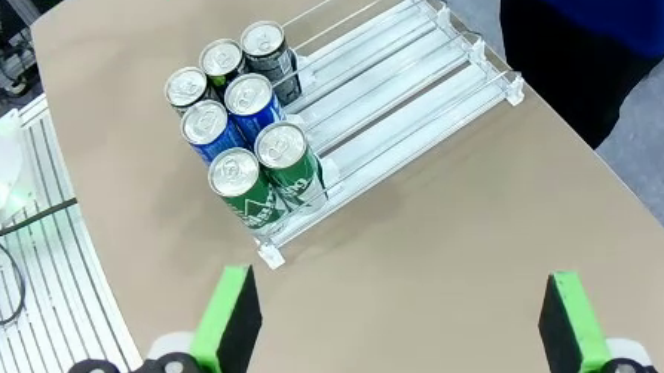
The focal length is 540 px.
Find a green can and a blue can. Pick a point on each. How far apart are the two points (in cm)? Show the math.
Green can: pixel (235, 176), depth ≈ 49.6 cm
Blue can: pixel (251, 101), depth ≈ 53.6 cm
Gap across the image ≈ 7.3 cm
Depth gap = 53.6 - 49.6 = 4.0 cm
Total distance = sqrt(gap across the image^2 + depth gap^2) = sqrt(7.3^2 + 4.0^2) = 8.3 cm
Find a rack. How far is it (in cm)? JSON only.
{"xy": [397, 76], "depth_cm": 70.2}
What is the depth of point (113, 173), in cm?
66.8
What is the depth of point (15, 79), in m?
1.734
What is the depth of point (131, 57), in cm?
76.6
